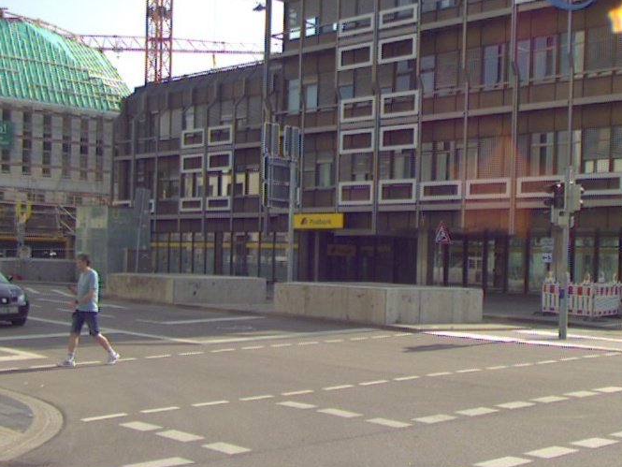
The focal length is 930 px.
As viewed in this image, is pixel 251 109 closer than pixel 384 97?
No

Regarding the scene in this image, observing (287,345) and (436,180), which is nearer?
(287,345)

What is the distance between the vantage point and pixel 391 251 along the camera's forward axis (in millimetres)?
54265

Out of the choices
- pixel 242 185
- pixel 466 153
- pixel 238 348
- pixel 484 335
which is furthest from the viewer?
pixel 242 185

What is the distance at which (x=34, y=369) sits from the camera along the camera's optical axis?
1341cm

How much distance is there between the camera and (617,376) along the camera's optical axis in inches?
515

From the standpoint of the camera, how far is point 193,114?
60.5 meters

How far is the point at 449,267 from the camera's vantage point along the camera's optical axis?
56.0 metres

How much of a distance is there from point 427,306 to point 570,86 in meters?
20.7

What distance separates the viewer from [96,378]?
493 inches

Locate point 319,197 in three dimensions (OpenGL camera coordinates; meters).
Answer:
(0.41, 1.80, -49.16)

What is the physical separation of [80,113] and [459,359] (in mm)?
62721

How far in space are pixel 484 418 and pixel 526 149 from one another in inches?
1298

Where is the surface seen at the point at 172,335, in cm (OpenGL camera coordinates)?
(-280, -198, -1849)

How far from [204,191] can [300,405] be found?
1889 inches

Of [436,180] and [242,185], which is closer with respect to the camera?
[436,180]

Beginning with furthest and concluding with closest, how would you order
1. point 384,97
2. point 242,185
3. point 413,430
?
1. point 242,185
2. point 384,97
3. point 413,430

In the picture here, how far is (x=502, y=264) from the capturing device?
5362 cm

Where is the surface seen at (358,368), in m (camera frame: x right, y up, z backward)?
(0.68, -1.91, -13.63)

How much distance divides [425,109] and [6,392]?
3575 cm

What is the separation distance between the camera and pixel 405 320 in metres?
21.6

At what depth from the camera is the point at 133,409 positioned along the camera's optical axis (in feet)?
32.6

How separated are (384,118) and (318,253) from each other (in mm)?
10590
